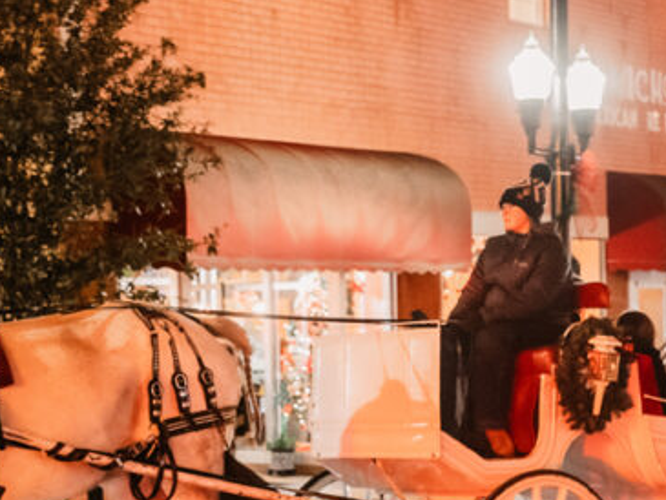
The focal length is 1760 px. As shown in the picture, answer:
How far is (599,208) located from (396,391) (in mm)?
15814

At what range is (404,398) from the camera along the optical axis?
8.52 meters

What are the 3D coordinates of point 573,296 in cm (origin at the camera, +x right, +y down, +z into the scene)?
(124, 24, 912)

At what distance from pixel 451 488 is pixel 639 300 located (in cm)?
1727

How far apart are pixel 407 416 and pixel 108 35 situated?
493cm

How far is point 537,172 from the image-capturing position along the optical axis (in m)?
15.2

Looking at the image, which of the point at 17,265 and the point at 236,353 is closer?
the point at 236,353

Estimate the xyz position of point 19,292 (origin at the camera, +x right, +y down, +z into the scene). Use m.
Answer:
(-2.14, 0.29, 11.99)

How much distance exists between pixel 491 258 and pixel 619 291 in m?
16.5

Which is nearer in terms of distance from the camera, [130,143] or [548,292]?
[548,292]

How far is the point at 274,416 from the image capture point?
800 inches

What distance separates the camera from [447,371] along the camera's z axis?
888cm

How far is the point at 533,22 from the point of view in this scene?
23.7m

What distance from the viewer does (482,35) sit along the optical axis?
22.6 metres

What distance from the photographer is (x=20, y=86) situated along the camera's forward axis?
12012mm

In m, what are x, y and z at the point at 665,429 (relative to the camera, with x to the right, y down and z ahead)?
(1.69, 0.92, 9.01)

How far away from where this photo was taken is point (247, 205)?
57.5 feet

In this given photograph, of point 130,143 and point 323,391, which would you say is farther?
point 130,143

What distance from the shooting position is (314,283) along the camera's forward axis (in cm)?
2060

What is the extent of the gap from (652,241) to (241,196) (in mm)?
8412

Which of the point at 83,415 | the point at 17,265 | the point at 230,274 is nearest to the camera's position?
the point at 83,415

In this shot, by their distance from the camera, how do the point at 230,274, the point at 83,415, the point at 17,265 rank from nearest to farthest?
the point at 83,415
the point at 17,265
the point at 230,274

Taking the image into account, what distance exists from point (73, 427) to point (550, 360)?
7.92 feet
